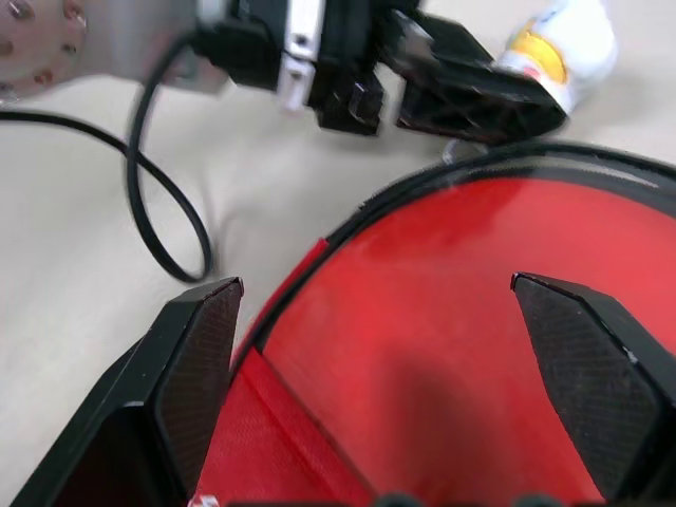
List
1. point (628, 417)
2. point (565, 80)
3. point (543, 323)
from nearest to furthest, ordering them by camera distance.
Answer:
point (628, 417) < point (543, 323) < point (565, 80)

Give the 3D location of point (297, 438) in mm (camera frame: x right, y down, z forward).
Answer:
(-12, 63, 141)

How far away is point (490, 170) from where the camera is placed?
0.19 meters

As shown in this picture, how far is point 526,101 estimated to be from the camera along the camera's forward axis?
0.16 meters

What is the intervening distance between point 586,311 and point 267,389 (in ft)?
0.37

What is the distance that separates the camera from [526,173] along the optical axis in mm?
184

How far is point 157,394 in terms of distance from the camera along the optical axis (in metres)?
0.06

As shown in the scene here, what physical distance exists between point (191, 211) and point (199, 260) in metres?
0.03

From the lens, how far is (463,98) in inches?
6.16

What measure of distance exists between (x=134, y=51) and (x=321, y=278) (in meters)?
0.11

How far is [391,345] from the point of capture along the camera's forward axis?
0.506ft

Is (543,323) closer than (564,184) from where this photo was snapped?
Yes

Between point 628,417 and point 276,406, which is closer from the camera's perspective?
point 628,417

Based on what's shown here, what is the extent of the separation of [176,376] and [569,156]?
0.19m

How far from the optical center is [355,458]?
0.450ft

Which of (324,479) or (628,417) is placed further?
(324,479)

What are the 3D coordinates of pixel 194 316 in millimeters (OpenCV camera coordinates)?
(-25, 12, 76)

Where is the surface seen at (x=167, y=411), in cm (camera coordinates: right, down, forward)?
(-2.5, 2.4, 6.2)

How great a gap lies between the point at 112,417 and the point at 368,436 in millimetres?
101

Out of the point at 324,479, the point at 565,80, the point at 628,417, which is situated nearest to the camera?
the point at 628,417

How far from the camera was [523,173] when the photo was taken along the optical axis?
0.603 ft

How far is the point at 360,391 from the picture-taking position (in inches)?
5.84

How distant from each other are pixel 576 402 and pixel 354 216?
0.416 ft
